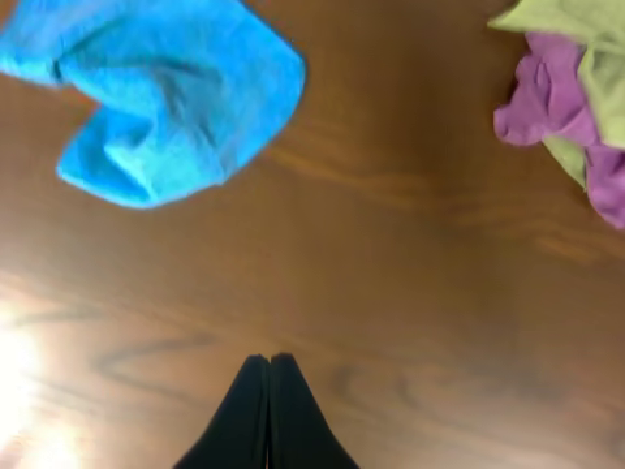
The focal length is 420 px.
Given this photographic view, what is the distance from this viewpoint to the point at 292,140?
0.43 meters

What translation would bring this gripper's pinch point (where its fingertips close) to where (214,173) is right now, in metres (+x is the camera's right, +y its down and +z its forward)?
(-0.081, -0.091, 0.290)

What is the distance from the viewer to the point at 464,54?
0.49 m

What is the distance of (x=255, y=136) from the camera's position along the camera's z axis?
409 mm

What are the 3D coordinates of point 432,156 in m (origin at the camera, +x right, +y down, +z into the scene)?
(0.131, -0.086, 0.482)

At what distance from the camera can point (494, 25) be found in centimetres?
50.3

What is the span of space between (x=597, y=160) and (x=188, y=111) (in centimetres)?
45.0

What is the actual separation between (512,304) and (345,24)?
0.37m

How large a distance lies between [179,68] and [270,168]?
0.415 feet

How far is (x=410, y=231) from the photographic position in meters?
0.47

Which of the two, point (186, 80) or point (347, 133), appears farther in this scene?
point (347, 133)

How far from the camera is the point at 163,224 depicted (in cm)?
38.8

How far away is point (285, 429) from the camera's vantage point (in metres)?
0.06

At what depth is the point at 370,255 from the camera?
0.46 m

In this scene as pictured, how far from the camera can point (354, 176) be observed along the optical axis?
17.77 inches

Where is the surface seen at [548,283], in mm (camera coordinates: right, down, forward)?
(280, 58, 535)

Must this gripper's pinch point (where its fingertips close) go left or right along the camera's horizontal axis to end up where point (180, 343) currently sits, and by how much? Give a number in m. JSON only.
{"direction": "left", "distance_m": 0.116}

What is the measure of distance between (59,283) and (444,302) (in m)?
0.40

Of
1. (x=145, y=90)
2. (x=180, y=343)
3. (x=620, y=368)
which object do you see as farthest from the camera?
(x=620, y=368)

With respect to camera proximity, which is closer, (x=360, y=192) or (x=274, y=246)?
(x=274, y=246)

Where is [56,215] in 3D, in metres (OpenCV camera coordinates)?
(-0.230, -0.017, 0.357)

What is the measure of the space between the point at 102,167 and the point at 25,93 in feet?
0.32

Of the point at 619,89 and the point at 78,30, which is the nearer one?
the point at 78,30

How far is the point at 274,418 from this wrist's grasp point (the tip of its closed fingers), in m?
0.02

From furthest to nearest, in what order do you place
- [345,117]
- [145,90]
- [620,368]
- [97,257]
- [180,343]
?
1. [620,368]
2. [345,117]
3. [180,343]
4. [97,257]
5. [145,90]

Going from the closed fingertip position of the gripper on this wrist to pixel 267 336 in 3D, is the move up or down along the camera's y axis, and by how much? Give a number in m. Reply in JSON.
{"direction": "down", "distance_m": 0.068}

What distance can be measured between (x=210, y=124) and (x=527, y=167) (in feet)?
1.23
